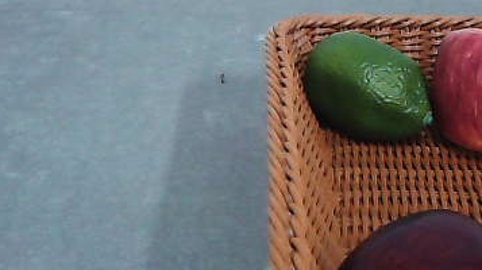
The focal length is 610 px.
1. To get the basket located at [338, 185] to the green fruit located at [365, 89], which way does it have to go in the frame: down or up?
Up
2. Is the green fruit located at [365, 89] narrow enough to fit in the gripper, which opens to 10 centimeters?
Yes
3. Give the horizontal direction the basket located at [338, 185] has to move in to be centred in the image.
Left
4. Which horizontal direction should the green fruit located at [365, 89] be moved so that it is in the centre of the image, not off to one side?
Left
